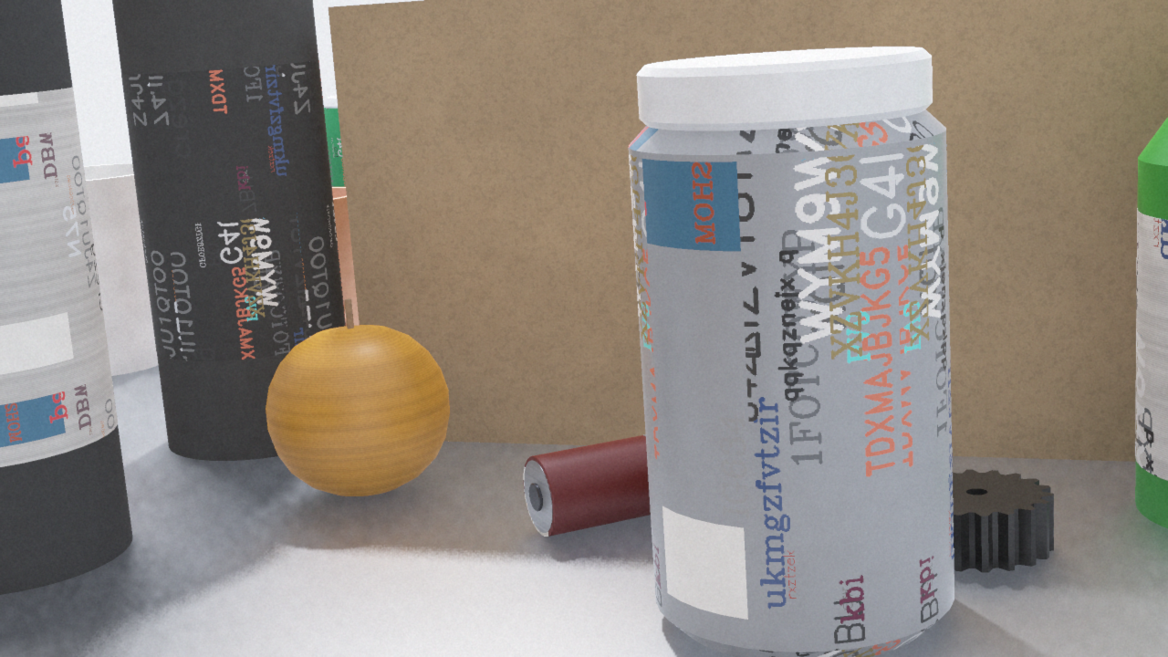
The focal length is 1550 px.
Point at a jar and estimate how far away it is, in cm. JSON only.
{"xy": [796, 349], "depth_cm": 36.4}
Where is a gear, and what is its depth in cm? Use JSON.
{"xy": [1000, 521], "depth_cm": 43.8}
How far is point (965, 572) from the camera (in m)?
0.440
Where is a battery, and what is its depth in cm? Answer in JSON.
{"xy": [588, 485], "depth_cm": 48.5}
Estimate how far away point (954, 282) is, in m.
0.534
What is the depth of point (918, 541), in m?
0.384
